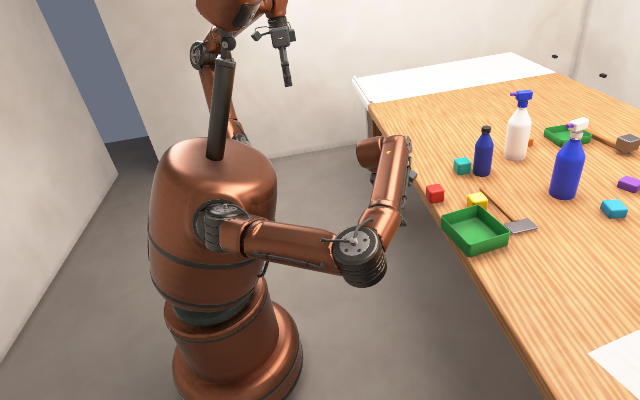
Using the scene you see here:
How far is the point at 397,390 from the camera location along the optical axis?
5.100 feet

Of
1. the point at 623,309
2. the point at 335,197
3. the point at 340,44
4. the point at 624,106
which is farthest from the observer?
the point at 340,44

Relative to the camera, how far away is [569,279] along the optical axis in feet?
3.247

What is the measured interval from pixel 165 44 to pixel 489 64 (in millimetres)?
2155

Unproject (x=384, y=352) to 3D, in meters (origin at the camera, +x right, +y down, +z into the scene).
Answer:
(0.275, 0.651, 1.699)

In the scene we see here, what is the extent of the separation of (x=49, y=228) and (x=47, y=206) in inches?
5.44

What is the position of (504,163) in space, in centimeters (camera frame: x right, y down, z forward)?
(68.2, -13.5, 147.2)

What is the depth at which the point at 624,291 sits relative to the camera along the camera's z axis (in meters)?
0.939

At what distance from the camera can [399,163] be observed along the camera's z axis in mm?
955

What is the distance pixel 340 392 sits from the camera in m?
1.578

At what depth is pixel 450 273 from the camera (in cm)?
202.3

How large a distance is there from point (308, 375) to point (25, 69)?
2.504m

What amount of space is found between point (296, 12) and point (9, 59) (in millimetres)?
1787

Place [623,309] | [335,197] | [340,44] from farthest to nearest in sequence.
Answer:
[340,44]
[335,197]
[623,309]

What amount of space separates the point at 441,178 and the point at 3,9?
2.727 m

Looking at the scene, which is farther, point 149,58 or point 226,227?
point 149,58

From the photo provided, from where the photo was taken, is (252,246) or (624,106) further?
(624,106)

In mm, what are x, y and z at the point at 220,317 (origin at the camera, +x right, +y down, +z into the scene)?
(-334, 395, 1338)

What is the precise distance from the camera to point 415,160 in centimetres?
157.5

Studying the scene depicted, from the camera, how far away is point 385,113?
2002 millimetres

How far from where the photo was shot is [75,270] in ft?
8.012

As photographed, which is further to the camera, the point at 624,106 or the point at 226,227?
the point at 624,106

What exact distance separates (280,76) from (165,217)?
2.152m
